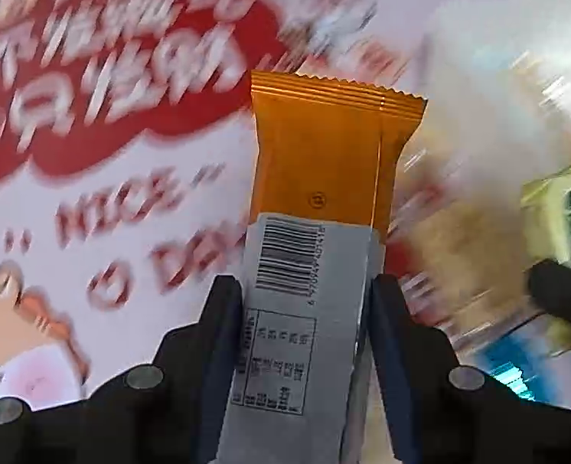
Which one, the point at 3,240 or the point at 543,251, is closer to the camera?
the point at 543,251

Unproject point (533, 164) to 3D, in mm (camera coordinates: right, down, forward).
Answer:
(155, -39, 264)

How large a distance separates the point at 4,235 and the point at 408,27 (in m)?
0.404

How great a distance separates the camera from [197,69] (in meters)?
0.380

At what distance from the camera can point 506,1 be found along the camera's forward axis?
31.9cm

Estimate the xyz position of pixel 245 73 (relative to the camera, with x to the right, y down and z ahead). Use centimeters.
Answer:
(-3.4, -13.3, 38.0)

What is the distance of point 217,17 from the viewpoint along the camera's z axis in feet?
1.357

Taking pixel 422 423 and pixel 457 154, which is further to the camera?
pixel 457 154

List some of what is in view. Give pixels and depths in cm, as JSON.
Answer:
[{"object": "orange bar", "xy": [335, 151], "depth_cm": 12.6}]

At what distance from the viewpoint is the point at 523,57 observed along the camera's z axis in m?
0.395

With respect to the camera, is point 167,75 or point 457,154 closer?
point 457,154

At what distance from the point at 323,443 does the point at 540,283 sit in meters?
0.090

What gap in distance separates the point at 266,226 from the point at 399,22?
381 mm

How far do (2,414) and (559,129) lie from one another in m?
0.382

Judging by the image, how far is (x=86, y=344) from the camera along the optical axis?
10.65 inches

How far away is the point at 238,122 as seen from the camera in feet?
1.161

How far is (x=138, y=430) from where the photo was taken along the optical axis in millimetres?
71

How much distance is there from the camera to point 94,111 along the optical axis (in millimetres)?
355
